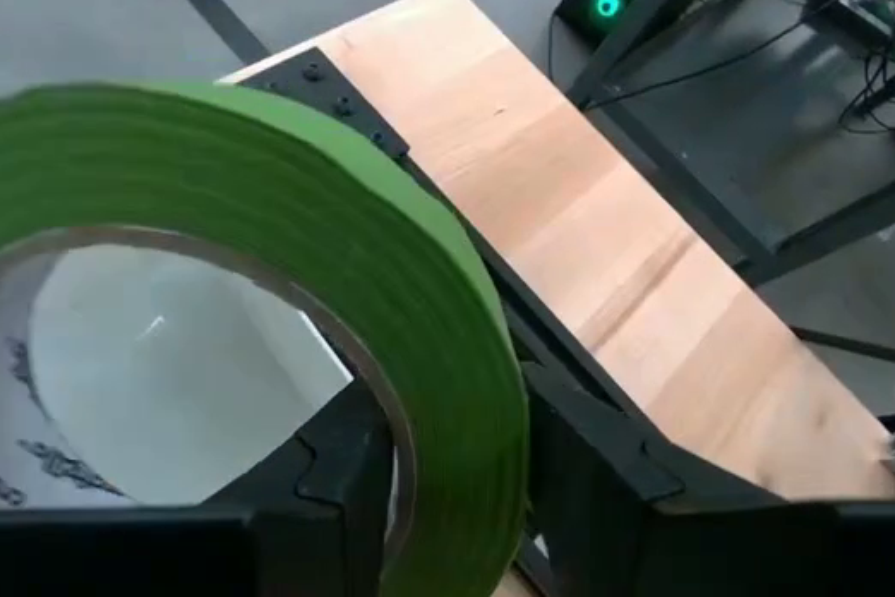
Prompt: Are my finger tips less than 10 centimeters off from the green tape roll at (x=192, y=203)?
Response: Yes

